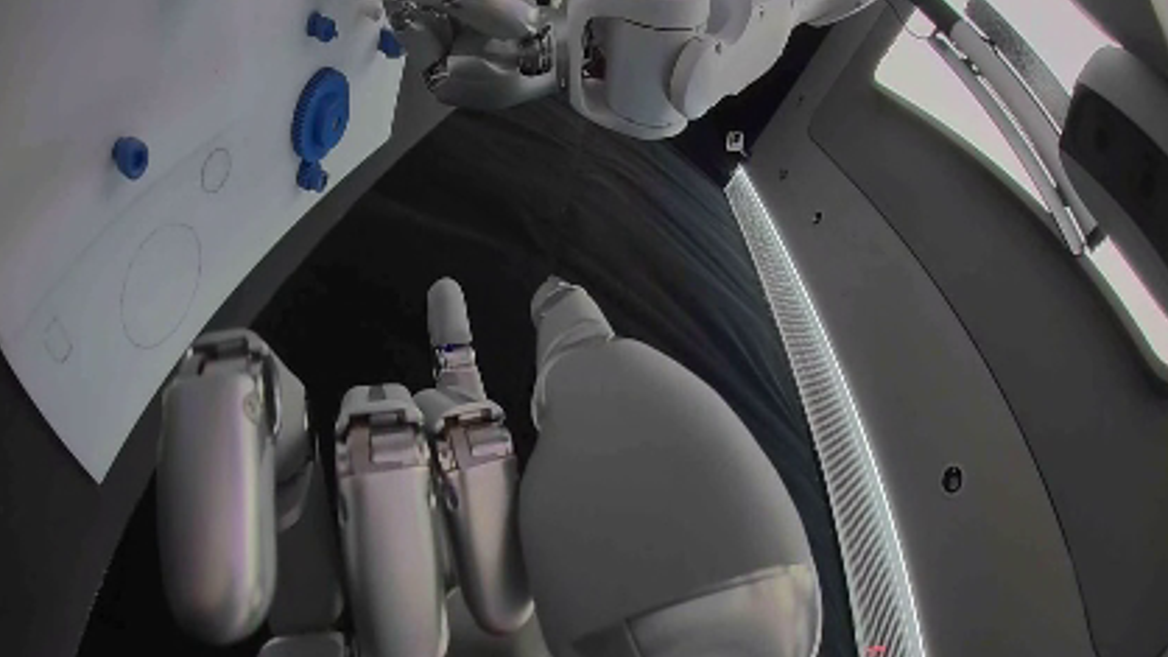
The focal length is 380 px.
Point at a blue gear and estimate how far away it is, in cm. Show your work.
Location: (322, 110)
Edges: (319, 71), (319, 157)
Apparent size = 157 - 71 = 86 px
Physical size ≈ 5.1 cm
Distance = focal length · physical size / apparent size = 380 · 5.1 / 86 = 22.5 cm
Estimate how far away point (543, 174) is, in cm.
137.5
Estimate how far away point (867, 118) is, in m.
1.648
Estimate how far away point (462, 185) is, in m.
1.070
